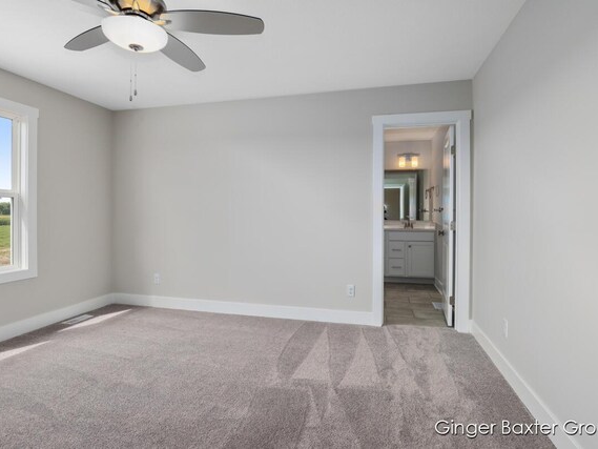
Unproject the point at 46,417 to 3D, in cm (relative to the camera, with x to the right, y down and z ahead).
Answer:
(-138, 106, 186)

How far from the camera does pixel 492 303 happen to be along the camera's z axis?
2641mm

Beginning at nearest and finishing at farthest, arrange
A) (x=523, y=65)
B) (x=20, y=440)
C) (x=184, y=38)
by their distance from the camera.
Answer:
(x=20, y=440) → (x=523, y=65) → (x=184, y=38)

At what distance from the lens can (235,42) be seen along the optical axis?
2494 millimetres

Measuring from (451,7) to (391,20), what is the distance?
353mm

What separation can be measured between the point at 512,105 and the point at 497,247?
99cm

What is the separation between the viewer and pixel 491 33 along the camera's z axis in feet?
7.72

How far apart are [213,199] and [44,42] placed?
1.94 metres

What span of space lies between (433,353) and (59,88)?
4.28 m

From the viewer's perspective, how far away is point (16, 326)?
309cm

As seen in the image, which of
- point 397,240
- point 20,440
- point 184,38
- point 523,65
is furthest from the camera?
point 397,240

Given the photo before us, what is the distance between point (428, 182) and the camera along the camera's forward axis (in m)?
5.92

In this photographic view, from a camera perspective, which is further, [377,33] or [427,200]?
[427,200]

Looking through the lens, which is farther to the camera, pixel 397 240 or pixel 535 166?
pixel 397 240

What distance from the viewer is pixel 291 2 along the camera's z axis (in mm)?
2025

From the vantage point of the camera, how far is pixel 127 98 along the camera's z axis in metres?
3.70

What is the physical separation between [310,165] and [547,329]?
8.01 feet

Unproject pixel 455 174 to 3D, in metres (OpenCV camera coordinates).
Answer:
(1.51, -0.49, 3.28)

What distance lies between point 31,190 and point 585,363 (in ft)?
13.8

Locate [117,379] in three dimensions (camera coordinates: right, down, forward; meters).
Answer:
(-1.23, 1.05, 2.30)

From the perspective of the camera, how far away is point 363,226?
3438 millimetres

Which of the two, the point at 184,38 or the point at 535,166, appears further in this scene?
the point at 184,38

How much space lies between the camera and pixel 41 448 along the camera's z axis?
63.7 inches
